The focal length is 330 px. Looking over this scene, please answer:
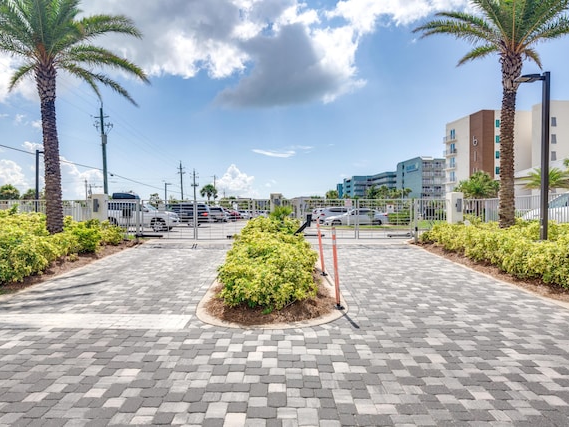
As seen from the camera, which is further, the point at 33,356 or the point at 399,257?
the point at 399,257

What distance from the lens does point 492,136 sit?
56630 millimetres

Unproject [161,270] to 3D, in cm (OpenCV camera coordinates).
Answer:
(-342, 158, 915)

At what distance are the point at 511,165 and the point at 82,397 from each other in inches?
564

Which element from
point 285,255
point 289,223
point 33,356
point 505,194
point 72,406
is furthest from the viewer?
point 505,194

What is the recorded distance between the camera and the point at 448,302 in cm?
639

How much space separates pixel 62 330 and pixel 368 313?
15.6ft

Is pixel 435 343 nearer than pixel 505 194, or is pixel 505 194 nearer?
pixel 435 343

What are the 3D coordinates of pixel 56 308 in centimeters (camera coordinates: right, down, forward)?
(-409, 171, 584)

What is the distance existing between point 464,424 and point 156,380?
114 inches

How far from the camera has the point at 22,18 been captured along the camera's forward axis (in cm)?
1120

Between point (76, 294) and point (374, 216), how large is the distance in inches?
576

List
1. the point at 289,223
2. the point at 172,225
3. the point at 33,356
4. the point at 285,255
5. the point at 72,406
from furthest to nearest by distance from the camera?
1. the point at 172,225
2. the point at 289,223
3. the point at 285,255
4. the point at 33,356
5. the point at 72,406

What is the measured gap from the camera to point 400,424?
285cm

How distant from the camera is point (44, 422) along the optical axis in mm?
2751

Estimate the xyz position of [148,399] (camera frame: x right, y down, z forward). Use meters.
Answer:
(-1.29, 1.76, 3.11)

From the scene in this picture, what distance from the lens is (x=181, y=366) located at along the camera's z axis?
3.75m

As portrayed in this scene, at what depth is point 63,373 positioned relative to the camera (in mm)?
3543

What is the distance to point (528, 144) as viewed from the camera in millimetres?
54975

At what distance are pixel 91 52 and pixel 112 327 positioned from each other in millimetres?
12623

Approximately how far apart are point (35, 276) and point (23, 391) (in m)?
5.96

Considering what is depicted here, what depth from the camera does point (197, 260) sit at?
1082cm

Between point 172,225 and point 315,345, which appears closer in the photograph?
point 315,345
